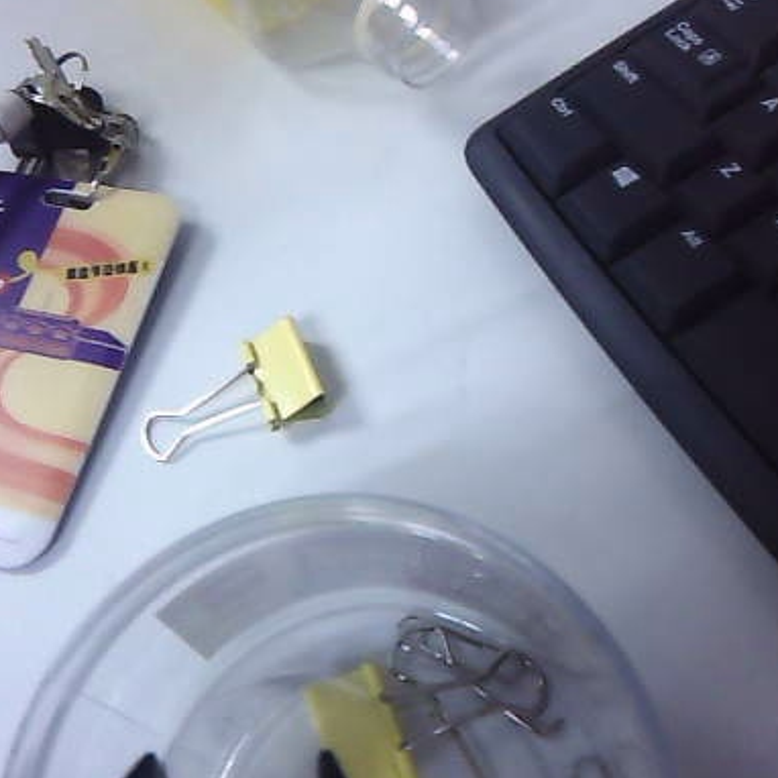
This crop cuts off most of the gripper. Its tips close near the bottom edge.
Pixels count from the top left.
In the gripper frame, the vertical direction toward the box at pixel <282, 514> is down.
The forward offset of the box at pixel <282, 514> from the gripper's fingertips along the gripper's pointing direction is 0.114 meters.
